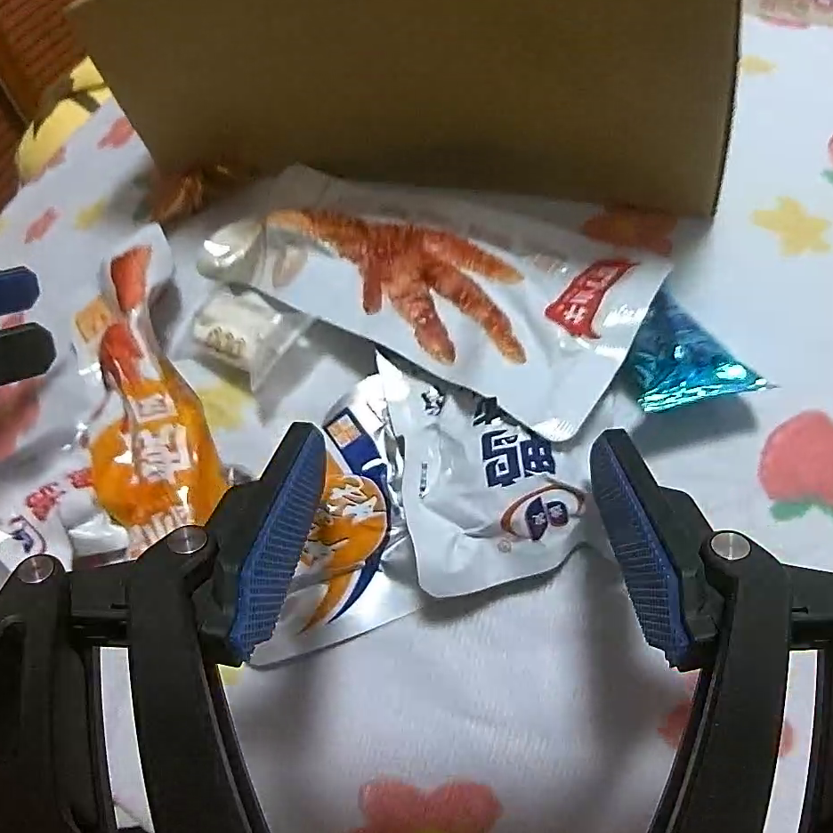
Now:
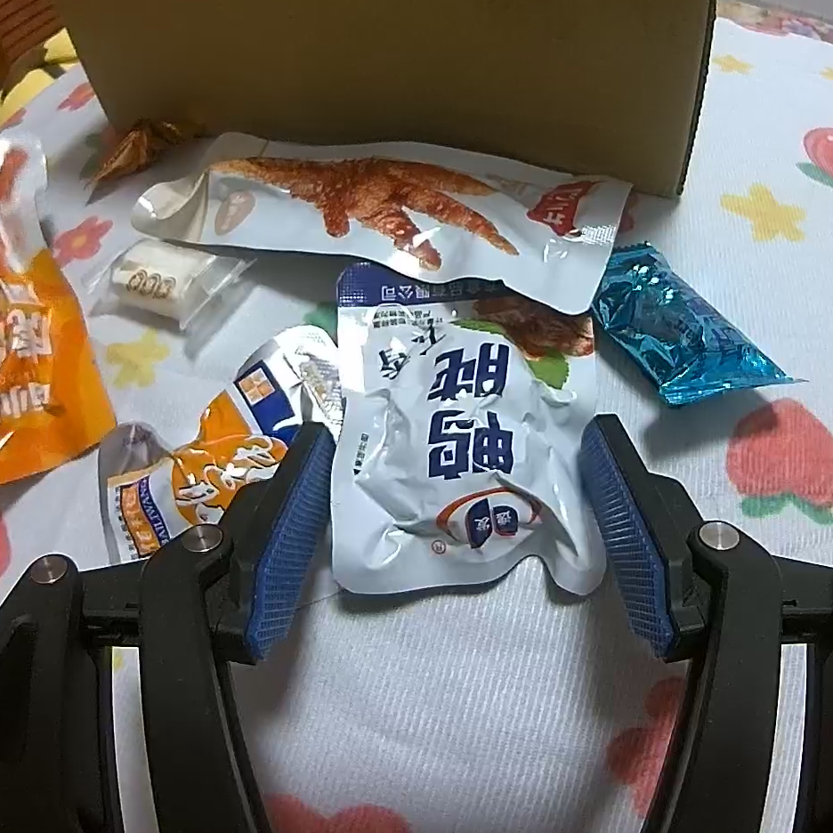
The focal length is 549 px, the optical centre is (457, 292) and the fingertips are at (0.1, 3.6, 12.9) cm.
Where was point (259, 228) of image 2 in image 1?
[309, 287]
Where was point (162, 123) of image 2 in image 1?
[214, 167]
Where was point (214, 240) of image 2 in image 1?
[273, 293]
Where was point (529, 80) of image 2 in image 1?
[565, 126]
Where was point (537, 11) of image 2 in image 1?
[569, 61]
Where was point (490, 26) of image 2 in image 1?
[524, 78]
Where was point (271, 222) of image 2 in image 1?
[320, 281]
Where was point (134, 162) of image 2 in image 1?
[190, 206]
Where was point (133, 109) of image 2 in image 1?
[179, 153]
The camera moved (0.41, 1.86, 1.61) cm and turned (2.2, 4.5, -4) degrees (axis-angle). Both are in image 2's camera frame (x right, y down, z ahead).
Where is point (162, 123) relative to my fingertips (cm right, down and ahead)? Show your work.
In image 1: (214, 167)
Lens distortion: too large to triangulate
Estimated depth ≈ 24.8 cm
Right of the camera ≈ -15.5 cm
Down from the camera ≈ -8.9 cm
From the fingertips = (right, down, depth) − fingertips = (-15.5, -8.9, 24.8) − (0.1, 3.6, 12.9) = (-15.6, -12.5, 11.9) cm
Would closing now pinch that exact spot? no
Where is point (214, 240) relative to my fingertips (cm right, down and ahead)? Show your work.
In image 1: (273, 293)
Lens distortion: large, but it mostly cancels out here
With the camera's turn undone = (273, 293) rotated by (-2.2, -4.5, 4) degrees = (223, 300)
Shift in y = 300 − 240 = 60 px
Pixels from centre = 300 − 292 = 8 px
Depth = (focal length × move down − pixels from centre × move ahead) ÷ shift = (549 × 1.86 − 8 × 1.61) ÷ 60 = (1021.14 − 12.88) ÷ 60 = 1008.26 ÷ 60 = 16.8 cm
Right of the camera ≈ -8.0 cm
Down from the camera ≈ -1.7 cm
From the fingertips = (right, down, depth) − fingertips = (-8.0, -1.7, 16.8) − (0.1, 3.6, 12.9) = (-8.1, -5.3, 3.9) cm
Would closing now pinch that exact spot? no
